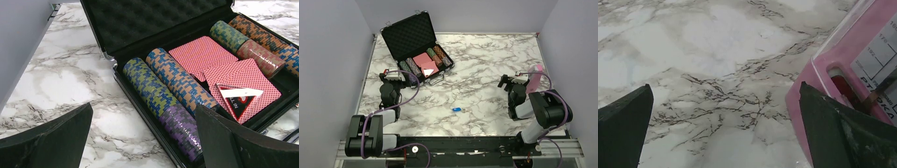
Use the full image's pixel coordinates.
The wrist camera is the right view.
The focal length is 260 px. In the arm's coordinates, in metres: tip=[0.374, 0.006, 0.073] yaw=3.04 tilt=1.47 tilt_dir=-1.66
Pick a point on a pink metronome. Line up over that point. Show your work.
Pink metronome: pixel (891, 50)
Spot straight below the gripper: (734, 128)
Gap right in the image ≈ 0.078 m
Gap up in the image ≈ -0.002 m
Image right, in the arm's axes = (cos(yaw), sin(yaw)) = (cos(3.04), sin(3.04)) = (-0.995, 0.101)
Image up, in the arm's axes = (-sin(yaw), cos(yaw)) = (-0.101, -0.995)
Move = gap right × image right + gap up × image up = 0.078 × (-0.995, 0.101) + (-0.002) × (-0.101, -0.995) = (-0.077, 0.010) m
Target = tip + move = (0.374, 0.006) + (-0.077, 0.010) = (0.297, 0.016) m
Distance to move = √((-0.077)² + 0.010²) = 0.078 m
Lined up already (within 0.02 m)? 0.078 ≥ 0.02, so no
